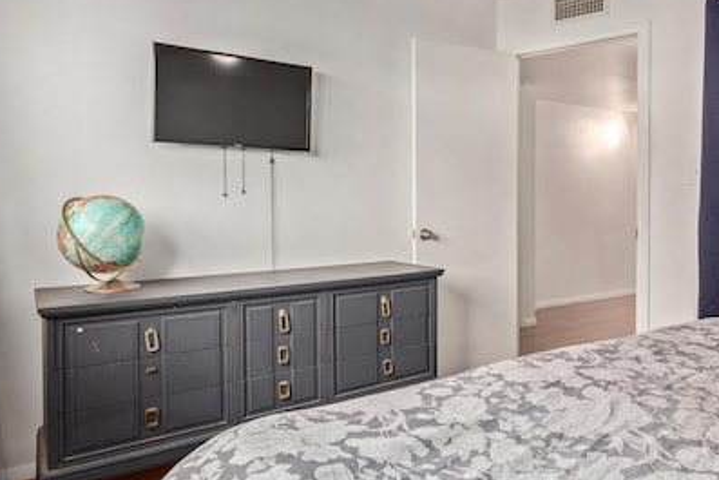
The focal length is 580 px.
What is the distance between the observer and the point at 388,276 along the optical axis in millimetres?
2782

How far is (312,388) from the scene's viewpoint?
103 inches

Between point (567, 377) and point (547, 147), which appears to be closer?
point (567, 377)

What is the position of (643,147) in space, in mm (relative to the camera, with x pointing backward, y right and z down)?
(-3110, 1586, -514)

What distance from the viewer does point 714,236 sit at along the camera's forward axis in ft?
8.80

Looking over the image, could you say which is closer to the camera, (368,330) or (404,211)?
(368,330)

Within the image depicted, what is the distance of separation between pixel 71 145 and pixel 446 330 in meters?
2.22

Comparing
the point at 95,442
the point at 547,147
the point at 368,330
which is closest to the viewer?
the point at 95,442

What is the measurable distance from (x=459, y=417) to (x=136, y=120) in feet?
6.86

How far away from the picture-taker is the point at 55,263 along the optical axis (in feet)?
8.35

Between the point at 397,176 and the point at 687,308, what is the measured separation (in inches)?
68.3

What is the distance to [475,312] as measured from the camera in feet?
11.9

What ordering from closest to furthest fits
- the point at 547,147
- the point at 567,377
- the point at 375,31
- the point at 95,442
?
the point at 567,377 → the point at 95,442 → the point at 375,31 → the point at 547,147

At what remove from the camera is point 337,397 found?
267 cm

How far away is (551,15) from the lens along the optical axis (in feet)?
11.4

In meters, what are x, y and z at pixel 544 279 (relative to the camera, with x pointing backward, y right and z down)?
(-5.97, 1.94, 0.41)

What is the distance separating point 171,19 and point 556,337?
3.72 meters

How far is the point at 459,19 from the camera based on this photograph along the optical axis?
3620mm

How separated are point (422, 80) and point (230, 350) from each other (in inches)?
74.6

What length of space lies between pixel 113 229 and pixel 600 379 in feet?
5.93

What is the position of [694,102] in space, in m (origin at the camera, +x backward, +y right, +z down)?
(-2.87, 1.74, -0.71)

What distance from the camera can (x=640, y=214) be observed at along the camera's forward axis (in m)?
3.14

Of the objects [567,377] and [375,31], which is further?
[375,31]
